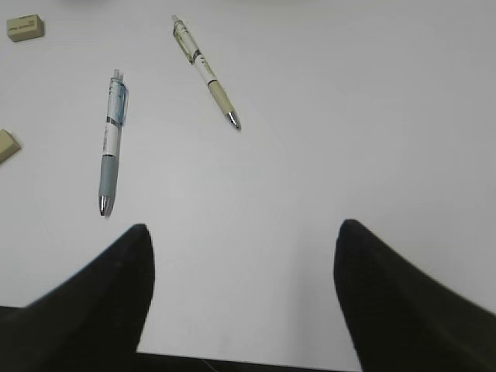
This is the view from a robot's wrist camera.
- the pen at <183, 36> side relative to gripper (left/right): left
- the eraser at <25, 27> side relative to gripper (left/right): left
- the pen at <183, 36> vertical misalignment, end effector frame (m): 0.038 up
- fingers to the eraser at <25, 27> forward along the tool axis (m): 0.323
